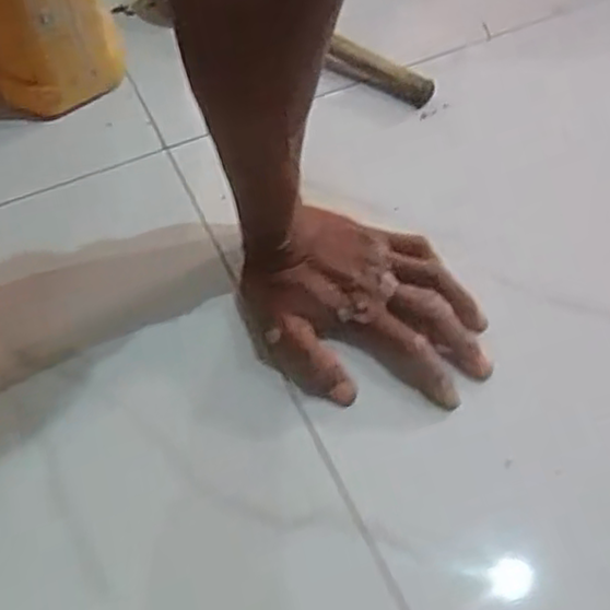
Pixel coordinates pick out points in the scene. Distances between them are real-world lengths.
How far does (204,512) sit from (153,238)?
0.21m

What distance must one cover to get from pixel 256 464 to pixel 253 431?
0.02m

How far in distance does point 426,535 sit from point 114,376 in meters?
0.24

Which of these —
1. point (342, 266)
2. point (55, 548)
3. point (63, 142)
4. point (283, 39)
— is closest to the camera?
point (283, 39)

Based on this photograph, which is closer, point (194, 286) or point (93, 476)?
point (93, 476)

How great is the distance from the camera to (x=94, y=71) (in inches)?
24.57

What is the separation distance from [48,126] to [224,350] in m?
0.28

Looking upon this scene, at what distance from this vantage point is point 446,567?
0.49 meters

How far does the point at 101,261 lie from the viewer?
0.59 metres

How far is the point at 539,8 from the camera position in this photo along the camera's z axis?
761 mm

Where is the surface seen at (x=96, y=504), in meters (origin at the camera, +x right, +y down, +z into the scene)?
(-0.133, 0.125, 0.511)

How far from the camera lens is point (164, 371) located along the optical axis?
55.0 centimetres

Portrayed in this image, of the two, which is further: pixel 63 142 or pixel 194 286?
pixel 63 142

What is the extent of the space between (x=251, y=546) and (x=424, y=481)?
0.390 ft

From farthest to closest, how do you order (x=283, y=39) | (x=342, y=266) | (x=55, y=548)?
1. (x=342, y=266)
2. (x=55, y=548)
3. (x=283, y=39)

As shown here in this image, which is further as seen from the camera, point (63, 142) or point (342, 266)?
point (63, 142)

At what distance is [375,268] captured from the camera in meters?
0.55

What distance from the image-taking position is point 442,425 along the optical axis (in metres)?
0.53

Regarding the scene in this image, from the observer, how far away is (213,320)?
56.1 centimetres

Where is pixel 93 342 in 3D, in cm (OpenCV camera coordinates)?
(-15.2, 2.5, 55.8)

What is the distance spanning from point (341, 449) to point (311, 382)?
49 mm

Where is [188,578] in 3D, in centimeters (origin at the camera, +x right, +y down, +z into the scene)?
(-7.1, 16.7, 49.9)

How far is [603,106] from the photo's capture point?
723mm
